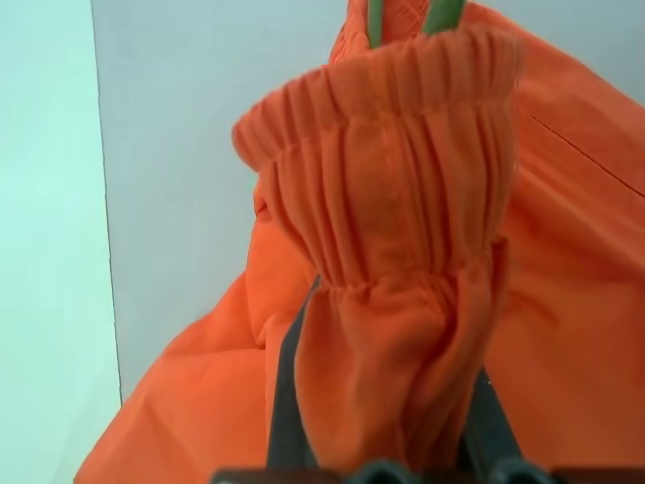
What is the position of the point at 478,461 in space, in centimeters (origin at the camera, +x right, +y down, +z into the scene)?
(2.4, 3.4, 6.0)

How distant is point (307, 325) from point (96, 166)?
0.299 metres

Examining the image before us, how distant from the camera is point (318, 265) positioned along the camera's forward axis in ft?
0.218

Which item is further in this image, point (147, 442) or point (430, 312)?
point (147, 442)

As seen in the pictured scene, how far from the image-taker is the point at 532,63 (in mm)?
145

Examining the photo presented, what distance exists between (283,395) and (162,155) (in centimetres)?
25.6

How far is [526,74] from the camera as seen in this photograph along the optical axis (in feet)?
0.469

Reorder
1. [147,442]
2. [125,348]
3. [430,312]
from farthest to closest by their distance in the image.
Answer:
[125,348] > [147,442] > [430,312]

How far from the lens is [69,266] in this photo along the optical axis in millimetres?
285

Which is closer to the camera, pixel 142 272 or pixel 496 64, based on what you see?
pixel 496 64

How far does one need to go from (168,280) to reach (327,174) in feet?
0.722

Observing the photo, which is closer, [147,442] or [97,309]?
[147,442]

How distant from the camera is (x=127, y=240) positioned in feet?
0.900

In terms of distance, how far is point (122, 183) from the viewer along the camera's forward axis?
0.946ft

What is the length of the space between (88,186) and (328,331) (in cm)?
30.0

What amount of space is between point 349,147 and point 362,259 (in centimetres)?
1.8

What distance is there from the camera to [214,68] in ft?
0.937

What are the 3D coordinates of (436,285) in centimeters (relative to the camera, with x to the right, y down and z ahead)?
(1.8, 0.7, 6.3)

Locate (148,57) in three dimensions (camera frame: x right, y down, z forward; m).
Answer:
(-0.136, -0.145, 0.309)

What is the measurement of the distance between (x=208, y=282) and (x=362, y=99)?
0.203 m

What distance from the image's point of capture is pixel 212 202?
0.851 feet

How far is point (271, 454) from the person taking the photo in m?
0.062

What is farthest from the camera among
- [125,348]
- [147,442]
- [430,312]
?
[125,348]
